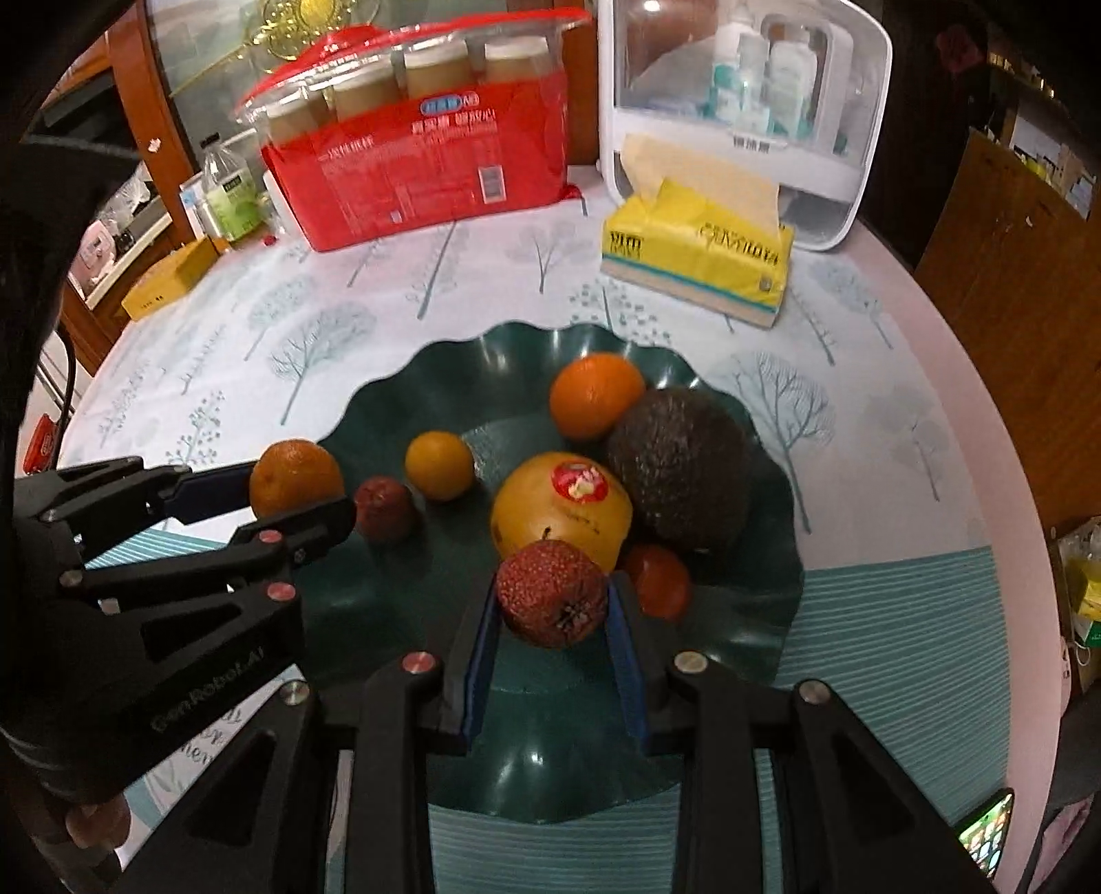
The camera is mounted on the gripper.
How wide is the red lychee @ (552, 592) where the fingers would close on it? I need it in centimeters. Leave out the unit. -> 3.0
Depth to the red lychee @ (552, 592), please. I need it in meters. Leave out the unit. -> 0.104
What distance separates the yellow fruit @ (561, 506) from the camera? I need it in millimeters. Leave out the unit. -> 137
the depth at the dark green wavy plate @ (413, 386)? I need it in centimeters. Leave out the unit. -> 22.0
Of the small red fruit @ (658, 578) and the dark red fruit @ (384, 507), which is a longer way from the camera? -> dark red fruit
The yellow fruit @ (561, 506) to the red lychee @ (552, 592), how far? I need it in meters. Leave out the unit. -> 0.038
